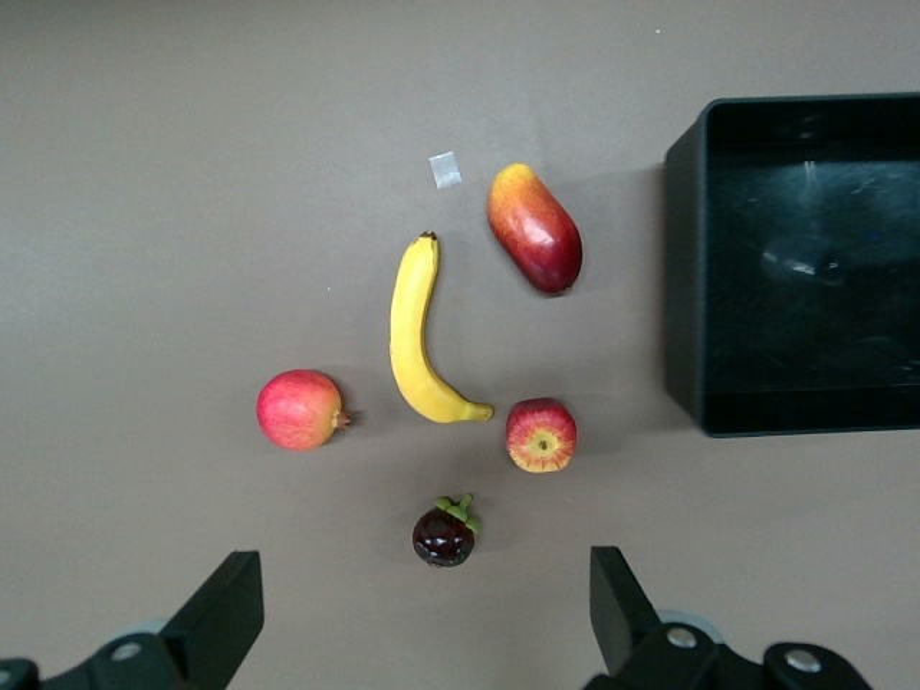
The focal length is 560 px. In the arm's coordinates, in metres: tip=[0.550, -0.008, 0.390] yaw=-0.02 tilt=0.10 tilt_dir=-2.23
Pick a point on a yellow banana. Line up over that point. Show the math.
Yellow banana: at (433, 398)
Going straight down, the gripper lands at: (477, 346)
Error right in the picture ≈ -0.042 m
Error up in the picture ≈ -0.045 m
Picture right, in the arm's axes = (cos(yaw), sin(yaw)) = (cos(-0.02), sin(-0.02)) = (1.000, -0.020)
Picture up, in the arm's axes = (-sin(yaw), cos(yaw)) = (0.020, 1.000)
Move = error right * picture right + error up * picture up = -0.042 * (1.000, -0.020) + (-0.045) * (0.020, 1.000) = (-0.043, -0.044) m
Target = tip + move = (0.550, -0.008) + (-0.043, -0.044) = (0.507, -0.052) m
Distance to move = sqrt((-0.043)^2 + (-0.044)^2) = 0.062 m
Already lined up (within 0.02 m)? 0.062 >= 0.02, so no
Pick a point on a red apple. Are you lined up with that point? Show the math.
Red apple: at (541, 431)
Going straight down, the gripper lands at: (477, 346)
Error right in the picture ≈ 0.058 m
Error up in the picture ≈ -0.069 m
Picture right, in the arm's axes = (cos(yaw), sin(yaw)) = (cos(-0.02), sin(-0.02)) = (1.000, -0.020)
Picture up, in the arm's axes = (-sin(yaw), cos(yaw)) = (0.020, 1.000)
Move = error right * picture right + error up * picture up = 0.058 * (1.000, -0.020) + (-0.069) * (0.020, 1.000) = (0.057, -0.070) m
Target = tip + move = (0.550, -0.008) + (0.057, -0.070) = (0.607, -0.078) m
Distance to move = sqrt(0.057^2 + (-0.070)^2) = 0.090 m
Lined up (within 0.02 m)? 0.090 >= 0.02, so no
